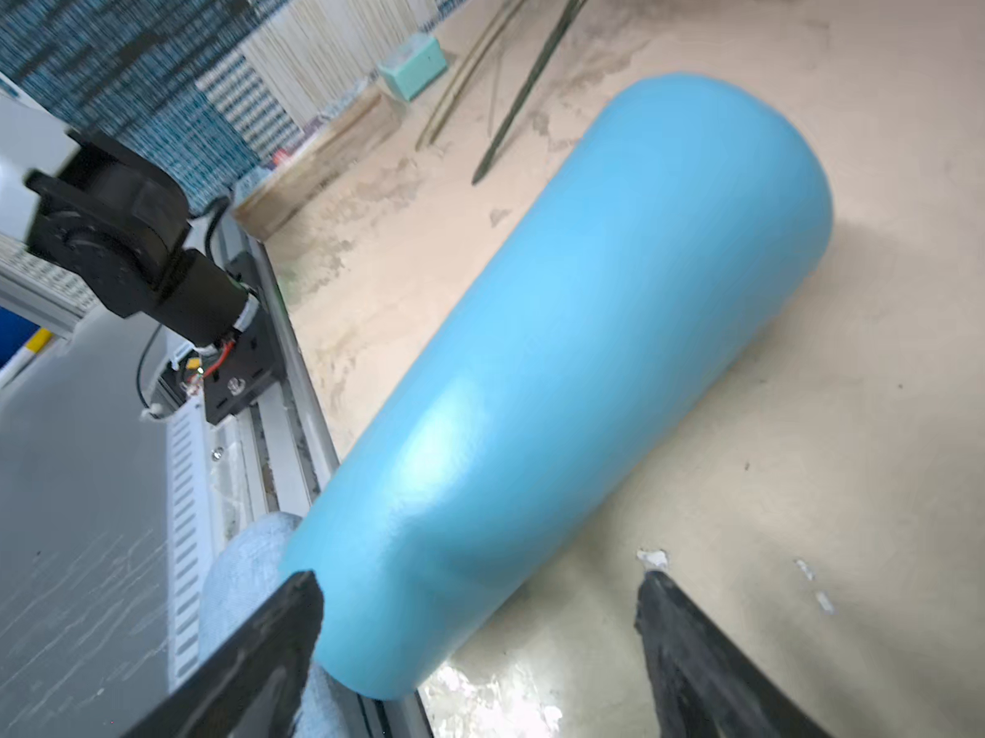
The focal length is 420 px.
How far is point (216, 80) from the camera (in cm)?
52.8
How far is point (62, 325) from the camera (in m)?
0.565
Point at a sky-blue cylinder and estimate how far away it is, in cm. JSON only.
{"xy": [597, 320], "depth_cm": 11.8}
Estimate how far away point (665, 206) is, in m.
0.117
